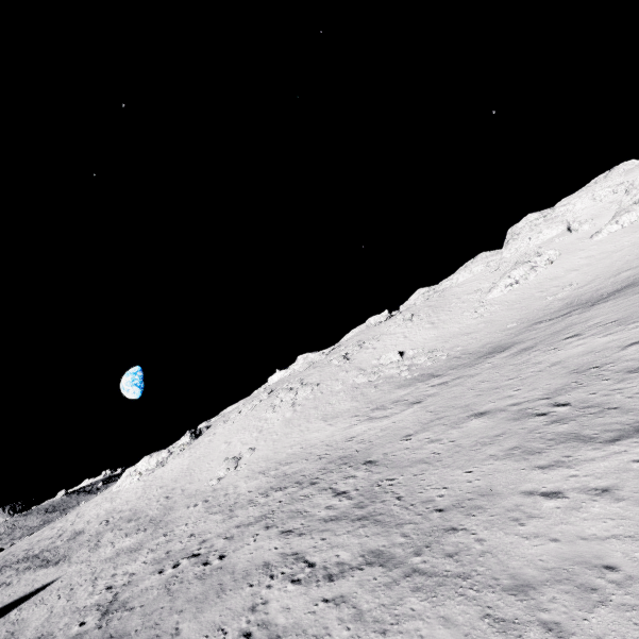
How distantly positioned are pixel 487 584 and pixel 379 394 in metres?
25.5

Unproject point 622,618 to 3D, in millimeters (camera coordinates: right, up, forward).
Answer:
(5874, -5794, 6662)

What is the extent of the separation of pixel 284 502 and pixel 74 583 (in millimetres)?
17821

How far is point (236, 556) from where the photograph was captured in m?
16.1

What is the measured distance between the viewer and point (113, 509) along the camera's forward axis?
40634 millimetres

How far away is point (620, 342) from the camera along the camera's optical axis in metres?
18.1

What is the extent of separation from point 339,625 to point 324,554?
11.4 ft

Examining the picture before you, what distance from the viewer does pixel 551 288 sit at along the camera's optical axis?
4096cm

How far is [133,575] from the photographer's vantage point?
2092 centimetres

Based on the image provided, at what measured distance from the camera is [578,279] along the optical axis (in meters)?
39.3

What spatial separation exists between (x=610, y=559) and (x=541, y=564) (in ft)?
4.77

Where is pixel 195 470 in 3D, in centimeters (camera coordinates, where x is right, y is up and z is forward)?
(-1415, -1720, 3928)

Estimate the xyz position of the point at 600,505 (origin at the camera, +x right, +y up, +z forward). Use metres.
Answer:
(7.72, -5.12, 9.39)

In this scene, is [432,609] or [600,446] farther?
[600,446]

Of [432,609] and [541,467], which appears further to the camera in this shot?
[541,467]

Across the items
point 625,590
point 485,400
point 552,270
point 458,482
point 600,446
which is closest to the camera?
point 625,590

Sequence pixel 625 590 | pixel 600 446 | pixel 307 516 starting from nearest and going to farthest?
pixel 625 590
pixel 600 446
pixel 307 516

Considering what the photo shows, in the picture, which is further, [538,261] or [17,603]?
[538,261]

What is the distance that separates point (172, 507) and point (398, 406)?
2269 centimetres

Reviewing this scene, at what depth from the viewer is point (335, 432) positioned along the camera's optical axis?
98.8 feet

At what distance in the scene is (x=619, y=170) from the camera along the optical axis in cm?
5957

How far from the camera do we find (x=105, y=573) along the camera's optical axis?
23.8m

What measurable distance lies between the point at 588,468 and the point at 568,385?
6.93 m
